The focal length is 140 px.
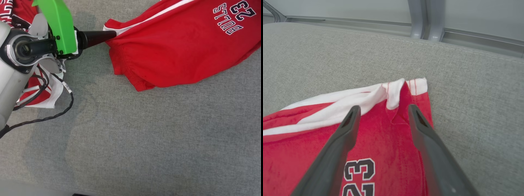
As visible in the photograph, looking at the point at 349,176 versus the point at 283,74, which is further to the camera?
the point at 283,74

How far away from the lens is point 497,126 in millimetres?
133

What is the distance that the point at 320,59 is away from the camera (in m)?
0.215

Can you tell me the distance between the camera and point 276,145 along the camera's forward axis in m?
0.167

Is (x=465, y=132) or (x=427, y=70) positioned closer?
(x=465, y=132)

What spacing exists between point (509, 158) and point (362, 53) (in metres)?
0.198

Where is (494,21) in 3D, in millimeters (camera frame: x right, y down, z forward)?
(256, -193, 363)

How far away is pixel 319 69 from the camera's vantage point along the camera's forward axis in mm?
208

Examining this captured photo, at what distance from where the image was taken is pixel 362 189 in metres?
0.134

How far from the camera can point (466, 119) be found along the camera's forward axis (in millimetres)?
140

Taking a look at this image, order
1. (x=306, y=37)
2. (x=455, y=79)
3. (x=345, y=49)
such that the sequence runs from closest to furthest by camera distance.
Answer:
(x=455, y=79) < (x=345, y=49) < (x=306, y=37)

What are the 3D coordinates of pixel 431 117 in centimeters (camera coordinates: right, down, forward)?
(3.8, 1.9, 14.3)

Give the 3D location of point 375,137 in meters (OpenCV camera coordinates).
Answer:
(-0.019, 0.044, 0.149)

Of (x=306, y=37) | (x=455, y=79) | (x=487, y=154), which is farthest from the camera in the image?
(x=306, y=37)

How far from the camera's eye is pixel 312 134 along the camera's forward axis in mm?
163

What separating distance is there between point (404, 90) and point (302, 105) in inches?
5.59

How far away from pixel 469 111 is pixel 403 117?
0.065 metres

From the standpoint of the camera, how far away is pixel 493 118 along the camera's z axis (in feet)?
0.444

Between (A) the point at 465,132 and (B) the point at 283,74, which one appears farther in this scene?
(B) the point at 283,74

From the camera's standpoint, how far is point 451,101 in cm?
14.9

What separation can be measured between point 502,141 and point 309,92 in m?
0.238

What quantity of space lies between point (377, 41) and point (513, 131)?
179mm

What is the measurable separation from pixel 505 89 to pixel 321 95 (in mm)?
210
